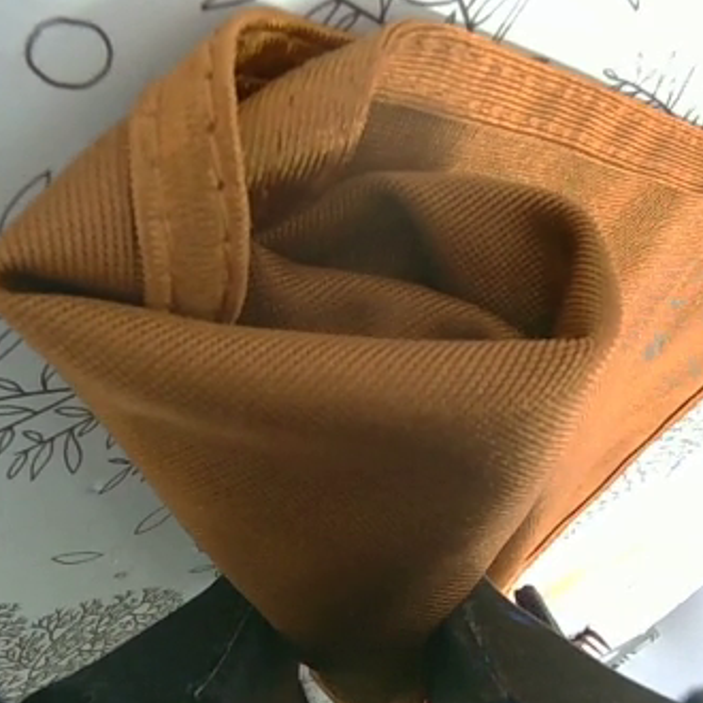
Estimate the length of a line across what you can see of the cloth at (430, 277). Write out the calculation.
Physical size ≈ 7.0 cm
Edge pixels: (188, 528), (610, 92)
Size in the image = √((610 − 188)² + (528 − 92)²) = 607 px
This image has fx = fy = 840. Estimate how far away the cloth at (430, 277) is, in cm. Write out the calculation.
Depth = focal length × physical size / size in the image = 840 × 7.0 / 607 = 9.7 cm
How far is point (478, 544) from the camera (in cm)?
9.7
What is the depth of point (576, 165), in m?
0.11
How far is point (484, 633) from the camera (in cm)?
9.3
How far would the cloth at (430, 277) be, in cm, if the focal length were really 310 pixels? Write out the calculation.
Depth = focal length × physical size / size in the image = 310 × 7.0 / 607 = 3.6 cm
